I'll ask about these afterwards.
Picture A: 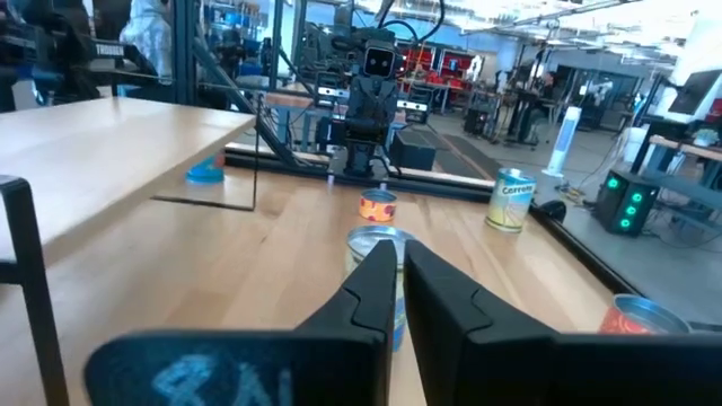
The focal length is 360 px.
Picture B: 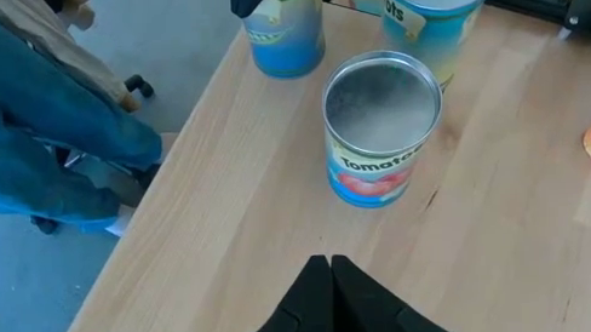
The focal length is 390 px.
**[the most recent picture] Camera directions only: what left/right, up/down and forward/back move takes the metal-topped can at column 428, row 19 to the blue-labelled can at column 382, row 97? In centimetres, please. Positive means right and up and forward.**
[-3.4, -5.4, -1.9]

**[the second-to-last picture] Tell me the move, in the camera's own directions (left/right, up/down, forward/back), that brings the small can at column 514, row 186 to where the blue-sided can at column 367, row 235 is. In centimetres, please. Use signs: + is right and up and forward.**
[-25.9, -5.5, -28.5]

